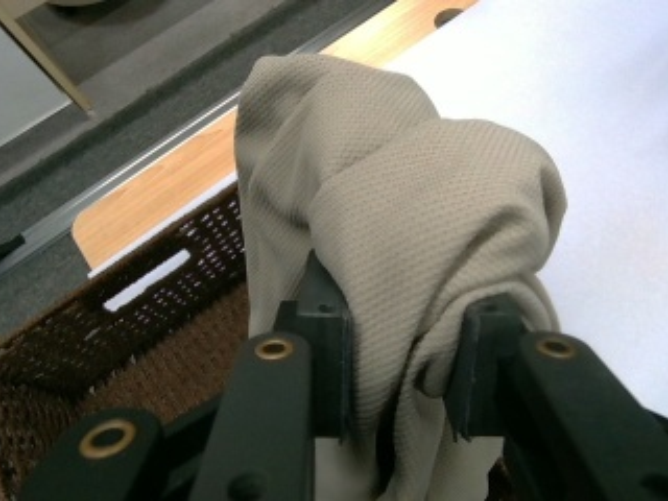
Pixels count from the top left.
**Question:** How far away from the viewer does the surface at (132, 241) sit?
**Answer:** 51.2 centimetres

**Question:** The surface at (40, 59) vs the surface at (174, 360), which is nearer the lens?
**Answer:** the surface at (174, 360)

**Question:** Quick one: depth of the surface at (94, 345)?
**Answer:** 39.2 centimetres

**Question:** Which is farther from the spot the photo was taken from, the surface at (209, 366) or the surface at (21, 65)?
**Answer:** the surface at (21, 65)

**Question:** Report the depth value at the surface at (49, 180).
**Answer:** 134.0 centimetres

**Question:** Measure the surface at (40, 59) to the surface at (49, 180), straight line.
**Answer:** 33.2 centimetres

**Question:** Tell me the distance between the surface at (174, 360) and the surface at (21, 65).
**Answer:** 120.2 centimetres

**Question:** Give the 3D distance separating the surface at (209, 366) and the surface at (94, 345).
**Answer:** 9.8 centimetres

